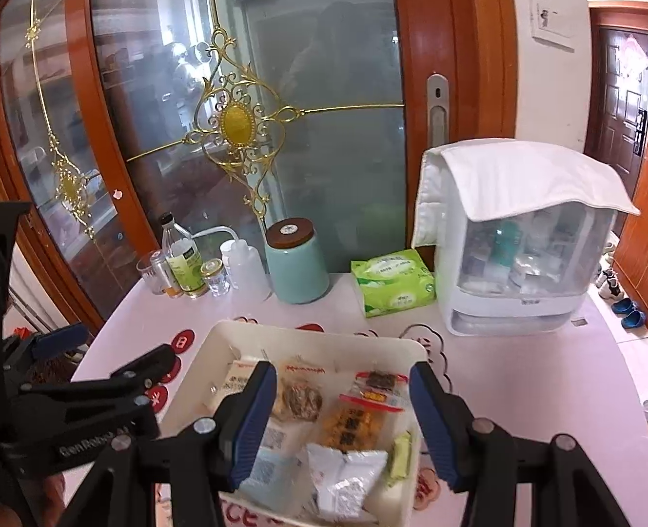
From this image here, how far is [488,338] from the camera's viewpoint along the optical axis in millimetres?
436

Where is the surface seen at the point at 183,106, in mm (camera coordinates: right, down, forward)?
(-278, -312, 479)

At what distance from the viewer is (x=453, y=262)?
379 millimetres

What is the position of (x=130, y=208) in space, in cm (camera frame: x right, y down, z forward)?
(-47.6, -14.6, 61.6)

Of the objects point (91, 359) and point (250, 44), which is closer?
point (250, 44)

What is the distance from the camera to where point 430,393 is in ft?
0.292

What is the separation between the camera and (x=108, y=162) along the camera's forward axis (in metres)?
0.539

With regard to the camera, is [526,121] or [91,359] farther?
[91,359]

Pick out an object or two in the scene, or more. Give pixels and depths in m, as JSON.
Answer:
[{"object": "silver-white packet", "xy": [346, 481], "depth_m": 0.245}]

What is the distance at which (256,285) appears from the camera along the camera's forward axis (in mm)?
583

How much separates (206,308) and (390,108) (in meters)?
0.534

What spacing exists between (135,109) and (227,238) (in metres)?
0.376

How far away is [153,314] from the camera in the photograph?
617 millimetres

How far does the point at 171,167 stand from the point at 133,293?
372mm

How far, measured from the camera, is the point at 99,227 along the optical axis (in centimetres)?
126.7

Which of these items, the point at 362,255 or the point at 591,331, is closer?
the point at 591,331

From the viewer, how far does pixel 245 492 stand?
281mm

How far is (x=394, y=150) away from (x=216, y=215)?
39.7cm
